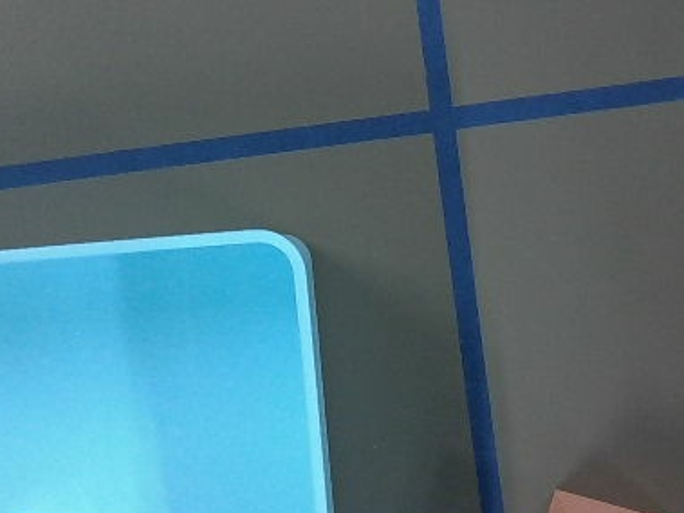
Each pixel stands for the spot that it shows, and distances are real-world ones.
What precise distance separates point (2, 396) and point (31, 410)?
1.4 centimetres

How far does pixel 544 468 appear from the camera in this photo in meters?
0.38

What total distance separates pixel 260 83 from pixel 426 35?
0.249 ft

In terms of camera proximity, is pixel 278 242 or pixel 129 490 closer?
pixel 278 242

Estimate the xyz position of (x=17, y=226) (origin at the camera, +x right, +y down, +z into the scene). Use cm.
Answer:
(-14.5, -1.4, 38.2)

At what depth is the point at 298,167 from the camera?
371mm

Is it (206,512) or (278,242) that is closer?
(278,242)

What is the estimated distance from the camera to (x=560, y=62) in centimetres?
36.0

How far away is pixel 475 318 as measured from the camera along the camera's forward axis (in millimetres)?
374

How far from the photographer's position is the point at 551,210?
36.7 cm

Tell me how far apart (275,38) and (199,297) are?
0.12m

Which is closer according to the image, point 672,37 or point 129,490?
point 672,37

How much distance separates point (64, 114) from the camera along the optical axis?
1.231ft

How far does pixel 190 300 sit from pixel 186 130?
7.5 centimetres

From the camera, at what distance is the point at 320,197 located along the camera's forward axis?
1.222ft

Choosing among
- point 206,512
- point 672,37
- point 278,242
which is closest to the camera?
point 278,242

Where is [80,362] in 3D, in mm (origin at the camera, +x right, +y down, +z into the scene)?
(-117, 47, 384)

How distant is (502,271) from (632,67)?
0.11 metres

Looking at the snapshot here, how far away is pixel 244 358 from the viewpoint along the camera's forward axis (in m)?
0.38

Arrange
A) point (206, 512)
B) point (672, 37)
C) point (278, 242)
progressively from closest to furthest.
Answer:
point (278, 242), point (672, 37), point (206, 512)

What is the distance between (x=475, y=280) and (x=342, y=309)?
2.41 inches

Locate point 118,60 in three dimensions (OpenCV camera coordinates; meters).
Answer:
(-0.098, -0.086, 0.371)

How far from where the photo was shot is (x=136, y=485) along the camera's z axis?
0.39 meters
